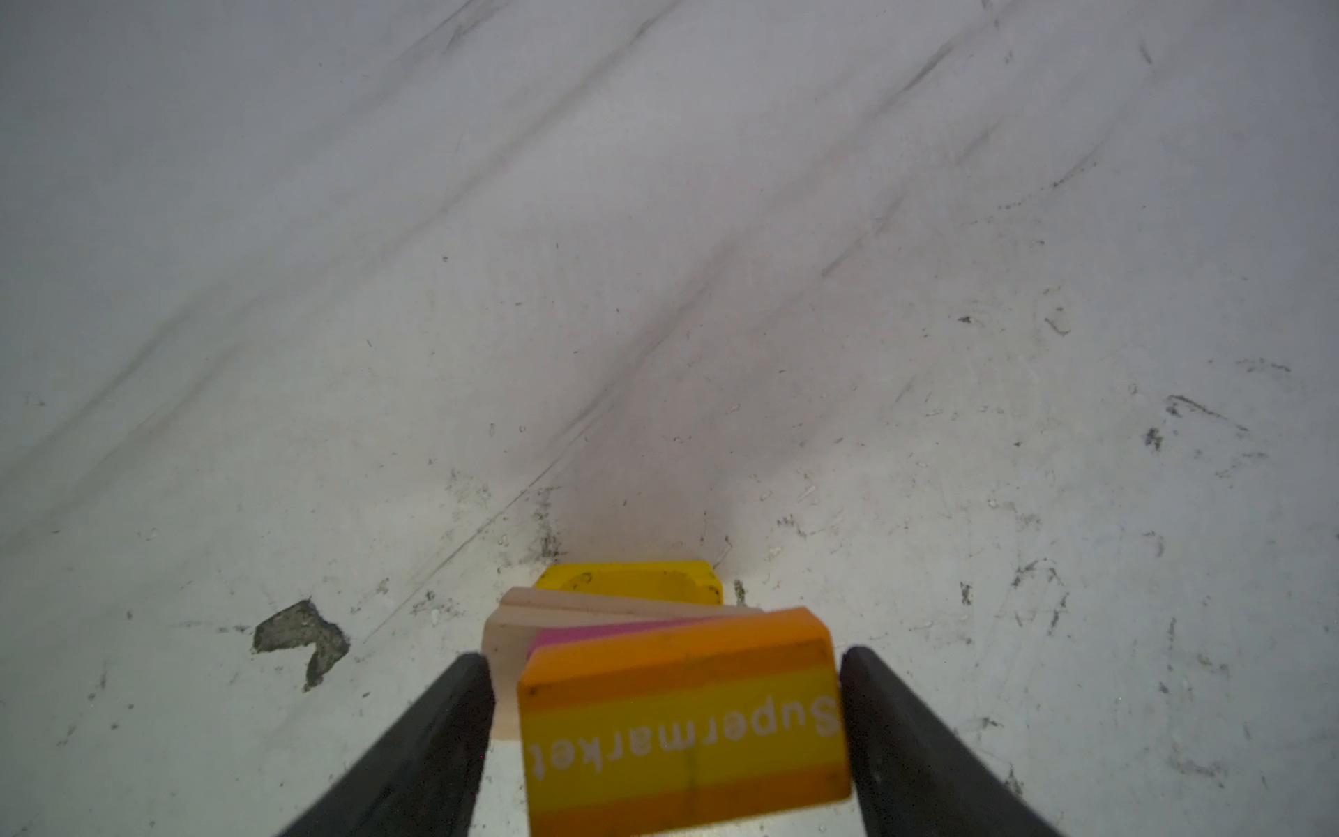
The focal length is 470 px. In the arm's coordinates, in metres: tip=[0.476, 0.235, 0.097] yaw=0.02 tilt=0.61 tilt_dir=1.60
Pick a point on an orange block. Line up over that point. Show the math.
Orange block: at (681, 725)
Spot straight below the gripper: (656, 674)
Offset right in the image ≈ 0.004 m
Offset up in the image ≈ -0.004 m
Image right, in the arm's axes = (cos(yaw), sin(yaw)) = (cos(0.02), sin(0.02)) = (1.000, 0.020)
Image up, in the arm's axes = (-sin(yaw), cos(yaw)) = (-0.020, 1.000)
Move = offset right × image right + offset up × image up = 0.004 × (1.000, 0.020) + (-0.004) × (-0.020, 1.000) = (0.004, -0.004) m
Goal = tip + move = (0.476, 0.235) + (0.004, -0.004) = (0.480, 0.231) m
Distance to move = √(0.004² + (-0.004)²) = 0.006 m
Lined up already (within 0.02 m)? 0.006 < 0.02, so yes
